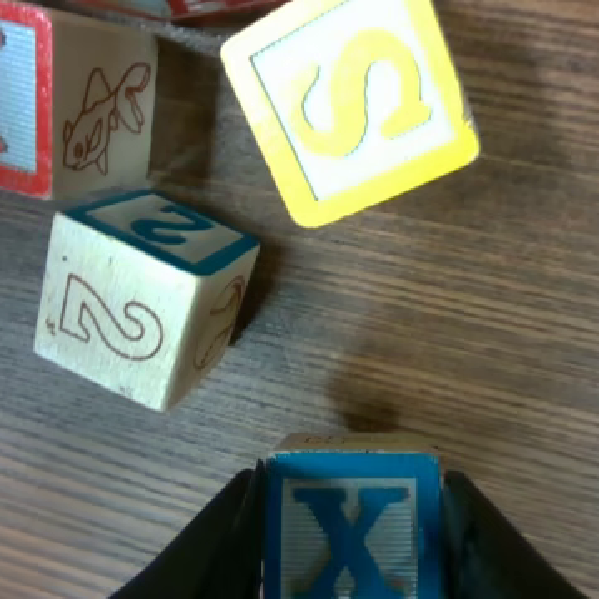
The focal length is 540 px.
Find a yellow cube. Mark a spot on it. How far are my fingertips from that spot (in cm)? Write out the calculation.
Where the fingertips would meet: at (351, 496), depth ≈ 9.5 cm
Yellow cube: at (336, 65), depth ≈ 7.4 cm
Forward = object depth - fingertip depth = 7.4 - 9.5 = -2.1 cm
Right of the fingertips ≈ -0.2 cm
Down from the fingertips ≈ -6.7 cm
Total distance = sqrt(forward^2 + right^2 + down^2) = sqrt((-2.1)^2 + (-0.2)^2 + (-6.7)^2) = 7.0 cm
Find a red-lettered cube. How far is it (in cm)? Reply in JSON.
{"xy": [27, 77], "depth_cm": 8.4}
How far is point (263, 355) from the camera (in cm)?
12.7
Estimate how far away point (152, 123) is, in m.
0.113
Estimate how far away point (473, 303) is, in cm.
11.3
